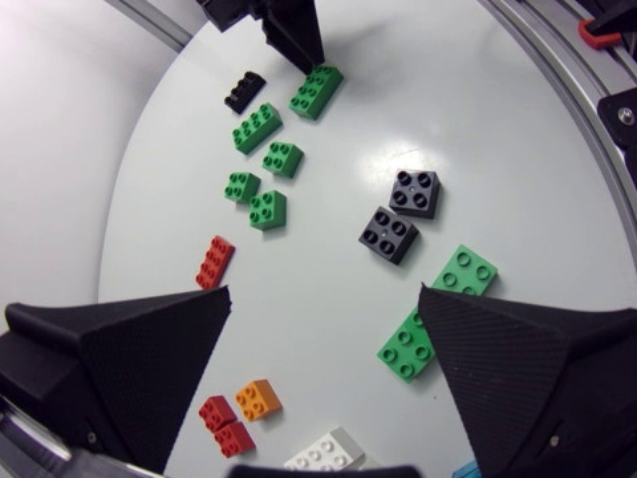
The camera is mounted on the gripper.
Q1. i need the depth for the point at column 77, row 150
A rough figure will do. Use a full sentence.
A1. The scene depth at the point at column 77, row 150 is 60 centimetres.

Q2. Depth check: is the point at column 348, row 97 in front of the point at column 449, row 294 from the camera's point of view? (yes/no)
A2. no

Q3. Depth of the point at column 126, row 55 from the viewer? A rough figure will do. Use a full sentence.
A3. The depth of the point at column 126, row 55 is 76 centimetres.

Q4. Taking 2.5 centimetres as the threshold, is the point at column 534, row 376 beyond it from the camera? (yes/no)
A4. yes

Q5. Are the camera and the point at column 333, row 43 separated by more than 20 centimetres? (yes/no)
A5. yes

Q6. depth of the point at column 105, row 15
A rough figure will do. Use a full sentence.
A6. The scene depth at the point at column 105, row 15 is 65 centimetres.

